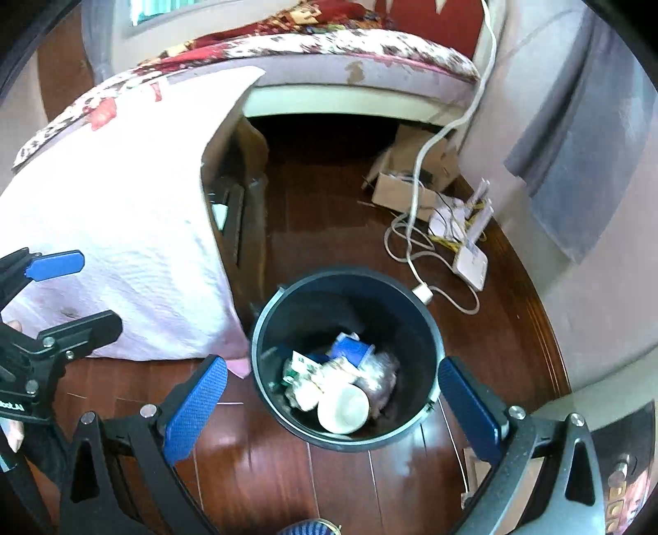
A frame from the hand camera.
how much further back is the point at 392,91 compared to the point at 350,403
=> ~274 mm
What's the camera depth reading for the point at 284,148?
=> ~977 mm
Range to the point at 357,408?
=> ~326 mm
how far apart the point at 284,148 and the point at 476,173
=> ~796 mm
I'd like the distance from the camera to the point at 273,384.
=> ~336 mm
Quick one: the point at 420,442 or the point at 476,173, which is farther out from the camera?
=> the point at 476,173
